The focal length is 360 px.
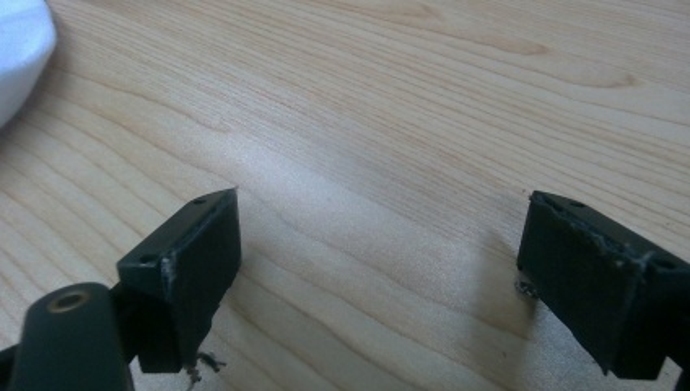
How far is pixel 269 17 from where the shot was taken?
0.153m

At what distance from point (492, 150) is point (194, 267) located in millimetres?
100

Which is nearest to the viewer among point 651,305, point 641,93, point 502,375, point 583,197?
point 651,305

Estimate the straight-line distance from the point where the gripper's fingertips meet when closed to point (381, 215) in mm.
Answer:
4

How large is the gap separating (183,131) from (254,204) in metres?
0.041

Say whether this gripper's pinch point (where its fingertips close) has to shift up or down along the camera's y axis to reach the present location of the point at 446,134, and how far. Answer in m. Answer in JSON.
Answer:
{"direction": "up", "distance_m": 0.028}

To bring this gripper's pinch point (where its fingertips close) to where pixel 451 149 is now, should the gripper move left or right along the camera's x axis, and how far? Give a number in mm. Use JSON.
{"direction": "right", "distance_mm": 28}

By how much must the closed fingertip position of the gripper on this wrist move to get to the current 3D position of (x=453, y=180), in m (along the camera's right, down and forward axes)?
(0.027, -0.011, 0.003)

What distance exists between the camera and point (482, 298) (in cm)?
9.8

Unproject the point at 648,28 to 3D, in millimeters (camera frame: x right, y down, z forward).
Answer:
(129, -71, 149)

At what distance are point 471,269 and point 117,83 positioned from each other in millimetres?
144

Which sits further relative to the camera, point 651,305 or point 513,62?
point 513,62

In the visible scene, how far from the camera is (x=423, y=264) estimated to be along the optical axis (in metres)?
0.102

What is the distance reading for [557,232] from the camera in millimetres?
75

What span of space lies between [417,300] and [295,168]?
5.6 centimetres

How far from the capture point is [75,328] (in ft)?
0.172

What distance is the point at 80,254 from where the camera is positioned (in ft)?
0.341

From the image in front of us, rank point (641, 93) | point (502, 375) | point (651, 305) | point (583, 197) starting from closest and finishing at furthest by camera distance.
point (651, 305) < point (502, 375) < point (583, 197) < point (641, 93)

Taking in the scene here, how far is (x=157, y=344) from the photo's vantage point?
6.4 centimetres

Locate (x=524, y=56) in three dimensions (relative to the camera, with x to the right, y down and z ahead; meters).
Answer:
(0.073, -0.056, 0.142)

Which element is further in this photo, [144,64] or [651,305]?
[144,64]

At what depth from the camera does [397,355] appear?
0.299 ft

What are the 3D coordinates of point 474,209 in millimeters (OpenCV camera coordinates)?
(41, 4, 111)

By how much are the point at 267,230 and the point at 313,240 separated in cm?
1.4

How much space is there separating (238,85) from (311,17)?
4.8 centimetres

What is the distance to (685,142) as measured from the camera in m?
0.122

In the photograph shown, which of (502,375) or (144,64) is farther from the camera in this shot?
(144,64)
